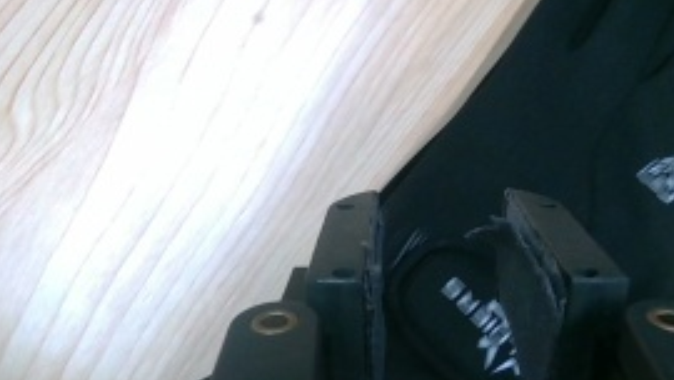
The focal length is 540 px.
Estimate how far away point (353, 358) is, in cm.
8.5
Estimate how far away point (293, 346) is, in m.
0.071
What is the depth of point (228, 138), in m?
0.195
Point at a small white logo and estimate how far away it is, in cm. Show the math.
Pixel: (488, 316)
Opposite edges: (463, 284), (512, 371)
Size in the image = √((512 − 463)² + (371 − 284)²) = 100 px
True size ≈ 3.0 cm
Distance from the camera = focal length × true size ÷ size in the image = 540 × 3.0 ÷ 100 = 16.2 cm
